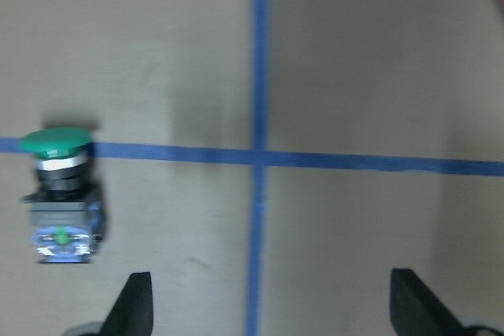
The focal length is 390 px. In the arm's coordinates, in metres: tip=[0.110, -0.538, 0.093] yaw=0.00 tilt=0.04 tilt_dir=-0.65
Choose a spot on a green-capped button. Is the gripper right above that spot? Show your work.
Green-capped button: at (50, 142)
Going straight down, the gripper lands at: (251, 204)
Gap right in the picture ≈ -0.114 m
Gap up in the picture ≈ 0.049 m
Picture right, in the arm's axes = (cos(yaw), sin(yaw)) = (cos(0.00), sin(0.00)) = (1.000, 0.000)
Picture up, in the arm's axes = (-sin(yaw), cos(yaw)) = (0.000, 1.000)
Move = gap right × picture right + gap up × picture up = -0.114 × (1.000, 0.000) + 0.049 × (0.000, 1.000) = (-0.114, 0.049) m
Target = tip + move = (0.110, -0.538) + (-0.114, 0.049) = (-0.004, -0.489) m
Distance to move = √((-0.114)² + 0.049²) = 0.124 m
Lined up (within 0.02 m)? 0.124 ≥ 0.02, so no
